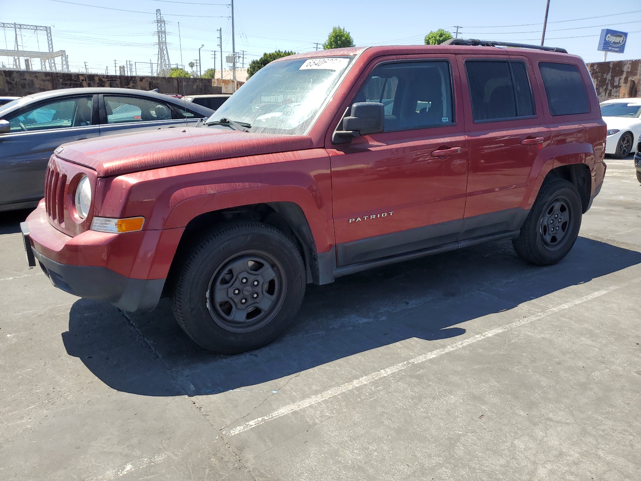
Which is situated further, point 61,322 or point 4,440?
point 61,322

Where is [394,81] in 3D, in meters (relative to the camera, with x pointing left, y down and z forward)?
(-0.55, -1.19, 3.85)

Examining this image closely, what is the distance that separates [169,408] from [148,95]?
17.5ft

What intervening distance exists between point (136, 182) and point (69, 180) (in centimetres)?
65

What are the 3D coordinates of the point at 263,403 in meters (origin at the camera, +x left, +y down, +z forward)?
(0.31, 0.88, 2.79)

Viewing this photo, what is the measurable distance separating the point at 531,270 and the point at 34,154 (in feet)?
19.2

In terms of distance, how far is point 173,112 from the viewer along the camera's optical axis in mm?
7215

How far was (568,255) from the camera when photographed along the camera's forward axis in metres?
5.50

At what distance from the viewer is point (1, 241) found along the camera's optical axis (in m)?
5.86

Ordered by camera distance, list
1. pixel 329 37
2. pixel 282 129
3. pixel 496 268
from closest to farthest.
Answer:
pixel 282 129, pixel 496 268, pixel 329 37

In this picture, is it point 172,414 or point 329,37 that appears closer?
point 172,414

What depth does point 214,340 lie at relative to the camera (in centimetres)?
318

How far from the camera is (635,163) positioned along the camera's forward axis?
8.16 metres

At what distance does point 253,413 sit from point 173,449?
45cm

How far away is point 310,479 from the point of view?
2.24 metres

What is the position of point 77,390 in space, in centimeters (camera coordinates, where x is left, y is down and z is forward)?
(137, 84, 290)

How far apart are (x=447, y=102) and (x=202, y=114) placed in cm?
432

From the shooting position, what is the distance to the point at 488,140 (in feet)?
13.6

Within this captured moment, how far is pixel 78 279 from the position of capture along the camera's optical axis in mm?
2906

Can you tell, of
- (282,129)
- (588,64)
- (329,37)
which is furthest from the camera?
(329,37)

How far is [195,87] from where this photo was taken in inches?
1072

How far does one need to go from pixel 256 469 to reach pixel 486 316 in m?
2.29

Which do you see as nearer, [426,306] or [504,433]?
[504,433]
